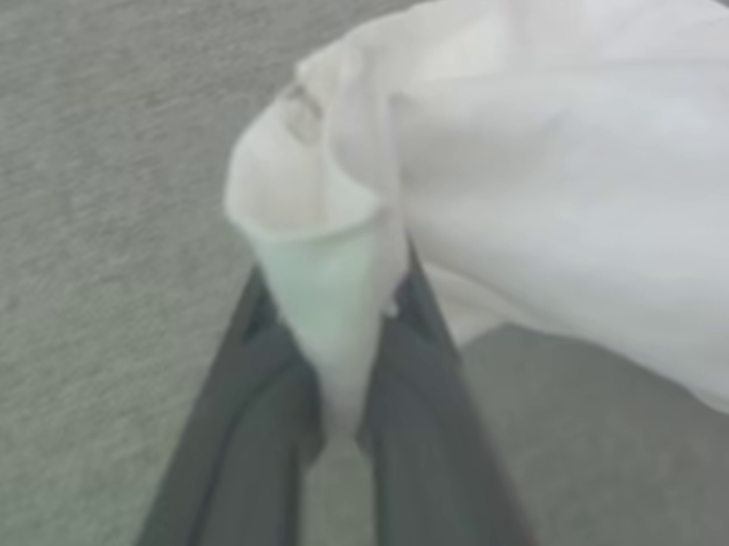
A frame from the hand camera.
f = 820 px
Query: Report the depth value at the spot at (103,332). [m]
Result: About 0.167 meters.
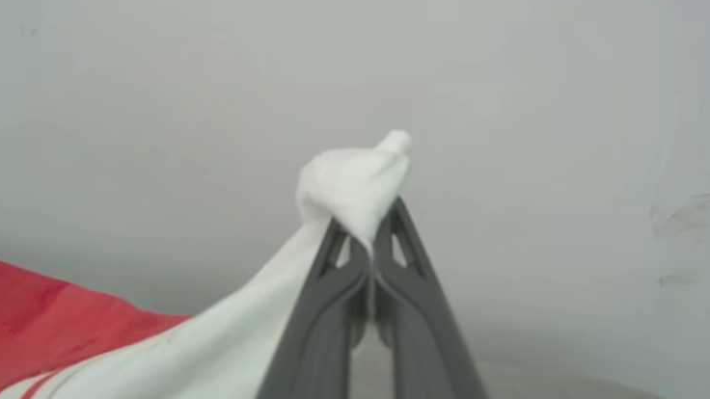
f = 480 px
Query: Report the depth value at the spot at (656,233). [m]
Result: About 0.528 meters.
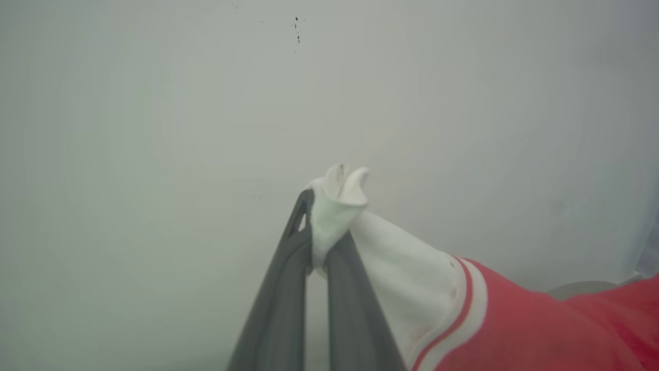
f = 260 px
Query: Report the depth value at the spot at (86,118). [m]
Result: About 0.356 meters.
